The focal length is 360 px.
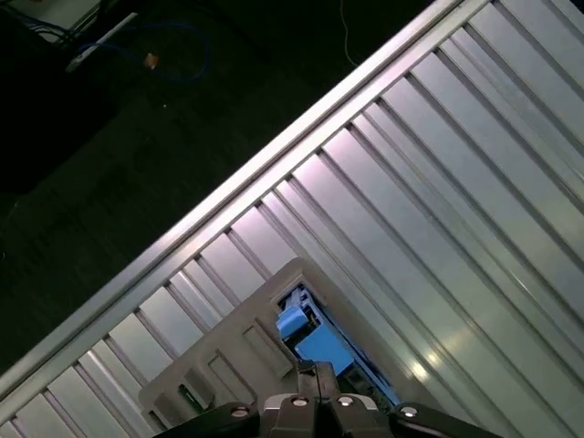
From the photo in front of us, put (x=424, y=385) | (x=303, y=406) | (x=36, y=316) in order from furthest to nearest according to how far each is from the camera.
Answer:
(x=36, y=316), (x=424, y=385), (x=303, y=406)

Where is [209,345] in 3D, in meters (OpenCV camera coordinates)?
(-0.079, 0.116, 0.341)

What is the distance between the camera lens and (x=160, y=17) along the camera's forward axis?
1187mm

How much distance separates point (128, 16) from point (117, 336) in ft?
3.081

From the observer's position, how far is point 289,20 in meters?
1.183

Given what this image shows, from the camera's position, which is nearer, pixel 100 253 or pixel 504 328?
pixel 504 328

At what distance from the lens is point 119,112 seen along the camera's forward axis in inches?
46.19

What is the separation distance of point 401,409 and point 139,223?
1161 mm

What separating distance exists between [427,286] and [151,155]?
1.038 m

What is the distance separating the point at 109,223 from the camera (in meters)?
1.145

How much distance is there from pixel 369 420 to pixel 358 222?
265mm

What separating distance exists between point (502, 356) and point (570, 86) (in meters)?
0.276

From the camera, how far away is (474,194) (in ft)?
1.164

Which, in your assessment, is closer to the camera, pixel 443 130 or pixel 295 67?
pixel 443 130

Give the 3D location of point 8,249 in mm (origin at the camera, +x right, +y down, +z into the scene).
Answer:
(-909, 84, 1142)

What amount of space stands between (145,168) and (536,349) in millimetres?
1118

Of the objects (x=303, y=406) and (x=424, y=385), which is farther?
(x=424, y=385)

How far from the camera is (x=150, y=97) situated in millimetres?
1176

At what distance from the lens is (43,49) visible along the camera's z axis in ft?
2.955

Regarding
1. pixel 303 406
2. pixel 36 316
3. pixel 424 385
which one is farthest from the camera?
pixel 36 316

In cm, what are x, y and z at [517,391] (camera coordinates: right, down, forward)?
(21.8, 16.3, 34.5)

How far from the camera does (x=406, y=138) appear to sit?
1.177 ft

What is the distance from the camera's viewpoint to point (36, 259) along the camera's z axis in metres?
1.141
